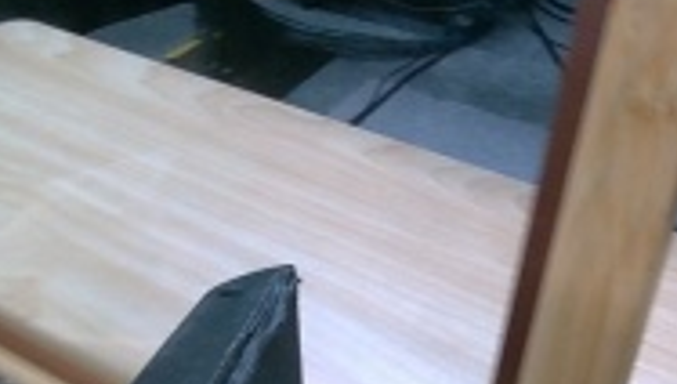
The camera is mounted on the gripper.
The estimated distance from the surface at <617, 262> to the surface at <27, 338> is eighteen centimetres.
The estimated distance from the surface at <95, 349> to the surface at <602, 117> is seventeen centimetres.
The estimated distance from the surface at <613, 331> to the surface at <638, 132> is three centimetres.
